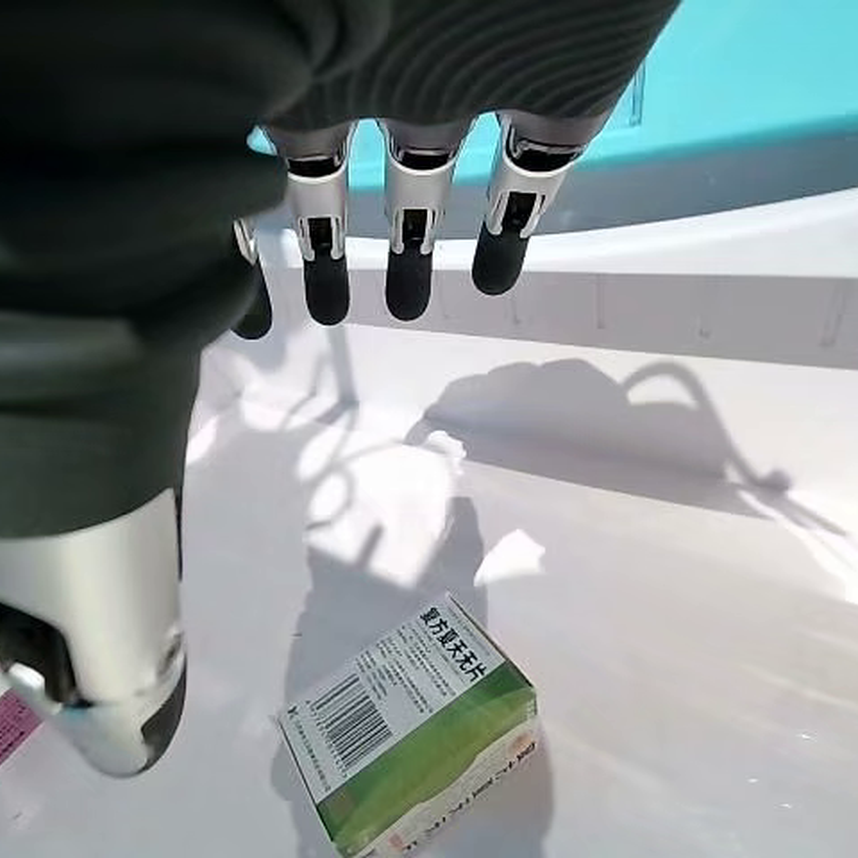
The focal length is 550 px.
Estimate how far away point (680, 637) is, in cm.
20.6
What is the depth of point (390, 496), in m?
0.289
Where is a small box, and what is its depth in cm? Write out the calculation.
Location: (406, 726)
Edges: (314, 805), (508, 659)
Size in pixels = √((508 - 314)² + (805 - 659)²) = 243 px
Physical size ≈ 6.5 cm
Distance = focal length · physical size / size in pixels = 550 · 6.5 / 243 = 14.7 cm
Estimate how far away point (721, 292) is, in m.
0.164
